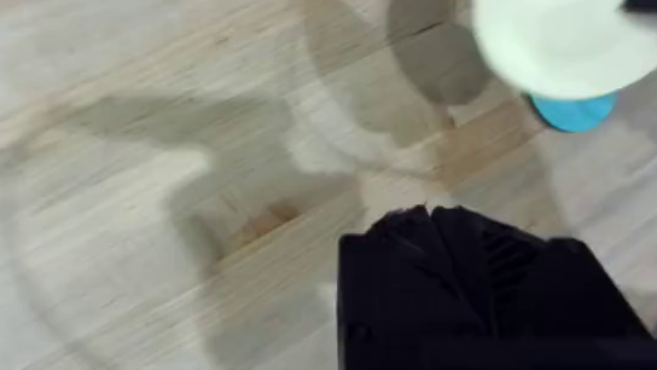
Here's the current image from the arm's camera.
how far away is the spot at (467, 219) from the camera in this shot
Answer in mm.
Somewhere near 178 mm.
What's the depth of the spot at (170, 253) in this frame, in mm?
327 mm or so.
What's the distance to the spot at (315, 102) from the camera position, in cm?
Roughly 35.5 cm from the viewpoint.
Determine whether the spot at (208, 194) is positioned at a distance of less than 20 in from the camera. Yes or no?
yes
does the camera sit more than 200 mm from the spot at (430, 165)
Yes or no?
yes
